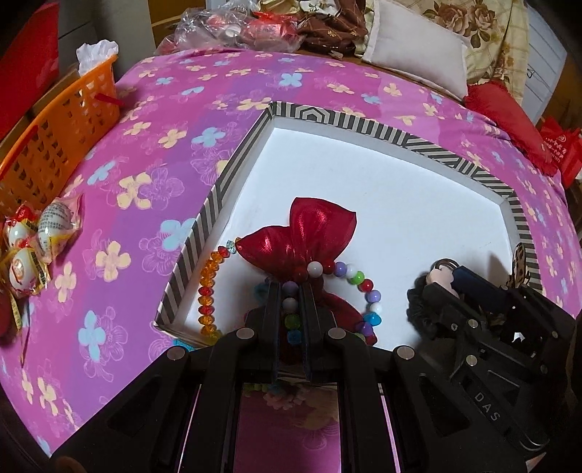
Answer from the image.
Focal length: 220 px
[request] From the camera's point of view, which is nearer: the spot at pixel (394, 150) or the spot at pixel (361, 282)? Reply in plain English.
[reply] The spot at pixel (361, 282), I think.
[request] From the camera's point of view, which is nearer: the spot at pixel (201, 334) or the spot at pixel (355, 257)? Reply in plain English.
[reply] The spot at pixel (201, 334), I think.
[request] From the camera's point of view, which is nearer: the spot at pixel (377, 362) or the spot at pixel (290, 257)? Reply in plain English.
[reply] The spot at pixel (377, 362), I think.
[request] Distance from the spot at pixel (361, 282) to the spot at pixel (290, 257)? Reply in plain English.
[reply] 2.2 in or so.
